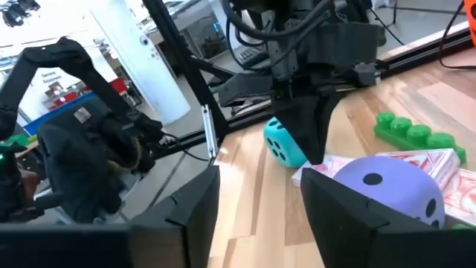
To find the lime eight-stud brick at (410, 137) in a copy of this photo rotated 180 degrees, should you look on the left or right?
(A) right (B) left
B
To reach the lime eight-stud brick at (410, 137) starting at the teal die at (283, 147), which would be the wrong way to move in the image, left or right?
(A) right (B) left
B
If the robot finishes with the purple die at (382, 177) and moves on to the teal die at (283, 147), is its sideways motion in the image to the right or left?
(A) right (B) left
B
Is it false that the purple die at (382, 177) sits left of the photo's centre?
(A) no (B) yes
B
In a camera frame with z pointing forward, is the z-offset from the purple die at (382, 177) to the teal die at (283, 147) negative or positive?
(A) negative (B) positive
B
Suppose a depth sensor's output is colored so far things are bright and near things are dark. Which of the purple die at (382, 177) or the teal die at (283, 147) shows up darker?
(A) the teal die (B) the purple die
B
